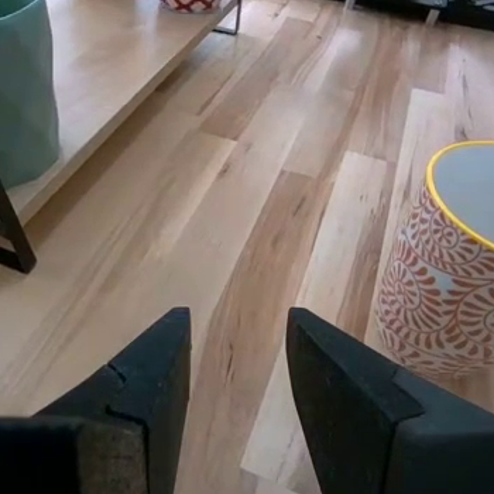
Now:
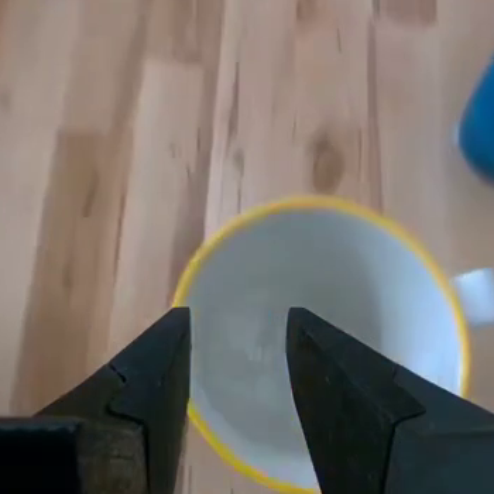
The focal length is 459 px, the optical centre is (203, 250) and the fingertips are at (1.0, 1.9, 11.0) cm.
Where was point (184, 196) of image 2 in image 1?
[367, 223]
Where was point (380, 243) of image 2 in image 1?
out of view
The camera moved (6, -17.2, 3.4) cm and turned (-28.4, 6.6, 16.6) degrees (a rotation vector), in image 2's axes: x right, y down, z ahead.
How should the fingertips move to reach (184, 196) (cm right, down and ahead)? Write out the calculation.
Match in image 1: (367, 223)
Lens distortion: small
Corrected for the turn = (367, 223) rotated by (28.4, -6.6, -16.6) degrees = (282, -75)
Parallax in y = -75 - 196 = -271 px
Pixels from centre = -75 - 250 = -325 px
Depth = (focal length × move down - pixels from centre × move ahead) / parallax = (459 × (-17.2) - (-325) × 3.4) / (-271) = (-7894.8 - (-1105)) / (-271) = -6789.8 / (-271) = 25.1 cm
Right of the camera = (x - centre x) × depth / focal length = (184 - 203) × 25.1 / 459 = -1.0 cm
Down from the camera = (y - centre y) × depth / focal length = (196 - 250) × 25.1 / 459 = -3.0 cm
Offset = (right, down, depth) - fingertips = (-1.0, -3.0, 25.1) - (1.0, 1.9, 11.0) = (-2.0, -4.9, 14.1) cm
Between the fingers? no
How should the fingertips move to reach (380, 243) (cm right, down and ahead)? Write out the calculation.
Match in image 1: out of view, so can't triangulate
Depth ≈ 13.8 cm
Right of the camera = (x - centre x) × depth / focal length = (380 - 203) × 13.8 / 459 = 5.3 cm
Down from the camera = (y - centre y) × depth / focal length = (243 - 250) × 13.8 / 459 = -0.2 cm
Offset = (right, down, depth) - fingertips = (5.3, -0.2, 13.8) - (1.0, 1.9, 11.0) = (4.3, -2.1, 2.8) cm
Between the fingers? no
